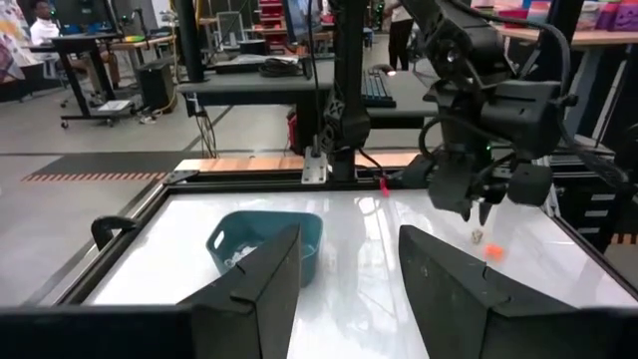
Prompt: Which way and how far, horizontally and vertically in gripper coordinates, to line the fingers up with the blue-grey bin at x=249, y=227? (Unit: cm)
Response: left 12.3, down 18.1

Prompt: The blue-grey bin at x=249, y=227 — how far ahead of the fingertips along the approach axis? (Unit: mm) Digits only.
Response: 350

